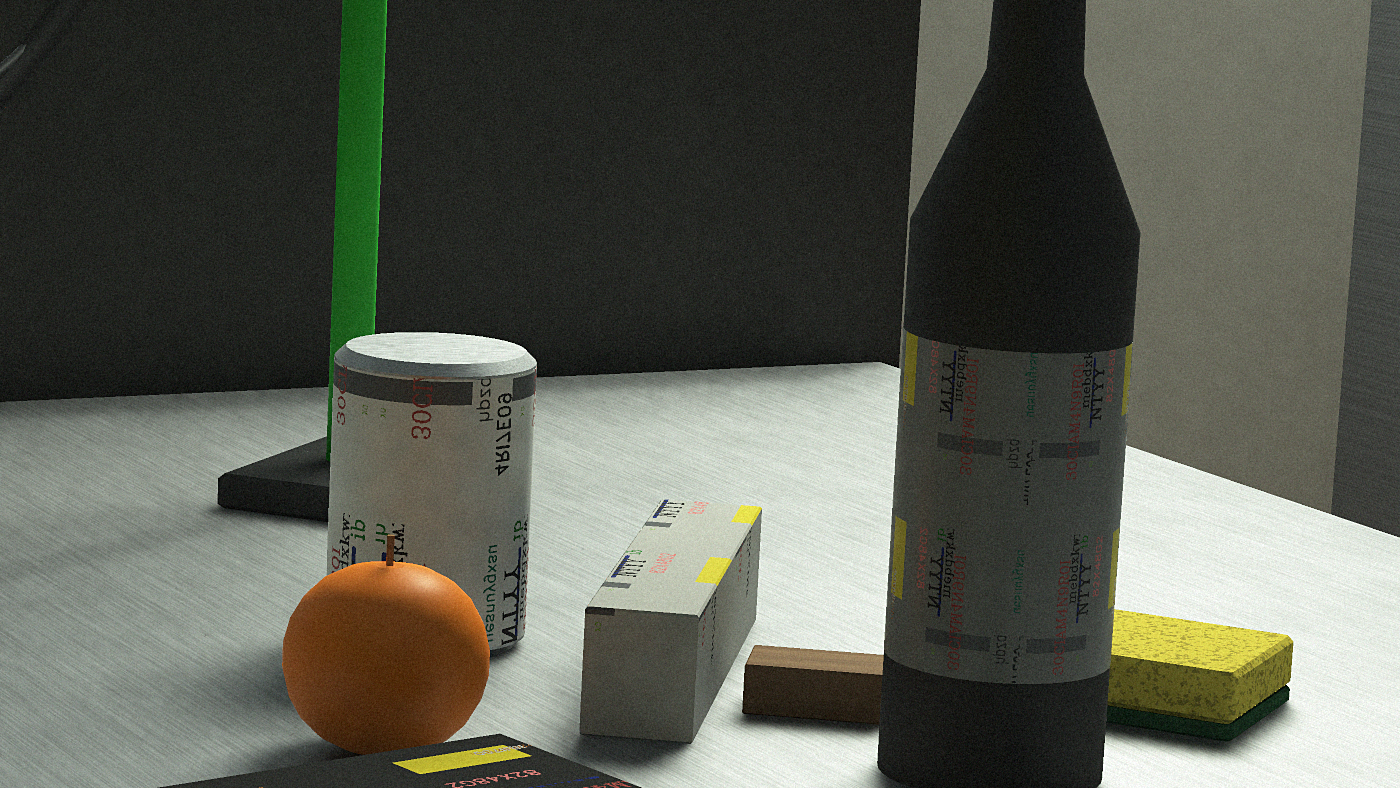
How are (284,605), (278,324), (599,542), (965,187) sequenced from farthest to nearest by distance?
(278,324)
(599,542)
(284,605)
(965,187)

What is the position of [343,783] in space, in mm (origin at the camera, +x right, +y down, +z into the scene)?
(-109, 119, 1312)

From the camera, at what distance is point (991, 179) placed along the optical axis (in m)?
1.383

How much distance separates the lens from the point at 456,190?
2.097 m

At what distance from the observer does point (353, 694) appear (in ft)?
4.571

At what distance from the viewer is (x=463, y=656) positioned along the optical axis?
1405 mm

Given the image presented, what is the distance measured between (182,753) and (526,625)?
0.755ft

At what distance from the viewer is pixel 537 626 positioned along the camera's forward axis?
5.304 ft

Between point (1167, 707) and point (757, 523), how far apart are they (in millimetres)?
194

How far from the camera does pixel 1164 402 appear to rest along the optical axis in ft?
16.215

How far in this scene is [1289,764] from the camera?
4.836ft

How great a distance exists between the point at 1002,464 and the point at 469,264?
0.755 metres

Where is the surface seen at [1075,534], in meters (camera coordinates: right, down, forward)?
(0.123, 0.046, 1.398)

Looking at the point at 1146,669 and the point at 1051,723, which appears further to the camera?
the point at 1146,669

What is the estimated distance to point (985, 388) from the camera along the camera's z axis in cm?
138.6

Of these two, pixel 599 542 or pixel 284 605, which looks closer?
pixel 284 605

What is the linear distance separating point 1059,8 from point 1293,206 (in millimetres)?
3486
